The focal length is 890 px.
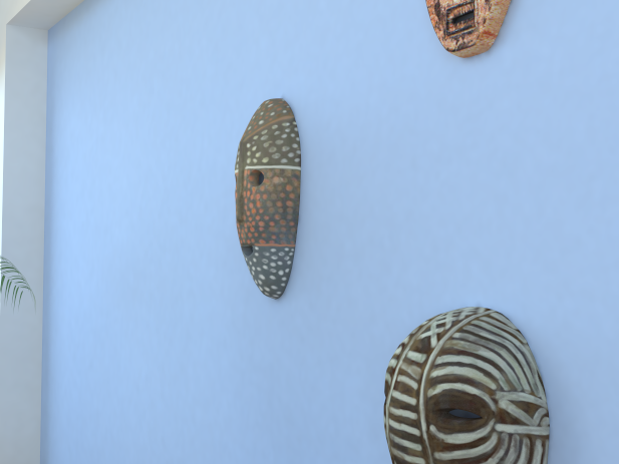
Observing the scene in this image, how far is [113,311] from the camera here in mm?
3443

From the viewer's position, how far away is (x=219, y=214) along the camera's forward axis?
8.81 ft

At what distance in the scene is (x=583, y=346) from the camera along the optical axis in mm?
1503

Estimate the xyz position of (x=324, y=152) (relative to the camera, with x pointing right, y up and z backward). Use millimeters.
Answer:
(37, 196, -2198)

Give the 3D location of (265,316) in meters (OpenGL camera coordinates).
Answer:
(-0.12, -0.23, -2.43)

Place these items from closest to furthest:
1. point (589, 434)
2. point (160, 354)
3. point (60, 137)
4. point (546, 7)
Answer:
point (589, 434), point (546, 7), point (160, 354), point (60, 137)

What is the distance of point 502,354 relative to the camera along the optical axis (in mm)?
1574

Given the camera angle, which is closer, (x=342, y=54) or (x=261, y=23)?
(x=342, y=54)

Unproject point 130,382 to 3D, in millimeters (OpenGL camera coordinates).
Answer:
(-656, -553, -3268)

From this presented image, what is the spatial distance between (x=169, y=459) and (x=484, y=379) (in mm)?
1676

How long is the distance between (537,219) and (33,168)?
3.22m

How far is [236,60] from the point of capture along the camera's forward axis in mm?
2619

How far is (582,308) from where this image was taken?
4.94 feet

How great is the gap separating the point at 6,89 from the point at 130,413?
1.84 metres

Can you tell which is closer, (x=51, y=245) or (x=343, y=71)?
(x=343, y=71)

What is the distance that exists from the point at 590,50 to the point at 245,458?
1524 millimetres

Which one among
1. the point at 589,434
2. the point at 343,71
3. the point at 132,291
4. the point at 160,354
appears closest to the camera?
the point at 589,434

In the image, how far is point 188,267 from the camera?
9.41ft

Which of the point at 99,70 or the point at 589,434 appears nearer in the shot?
the point at 589,434

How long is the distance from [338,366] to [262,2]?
1.05 metres

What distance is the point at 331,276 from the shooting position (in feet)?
7.08

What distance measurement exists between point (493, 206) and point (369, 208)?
40 centimetres

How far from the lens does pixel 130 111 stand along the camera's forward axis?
3346 mm
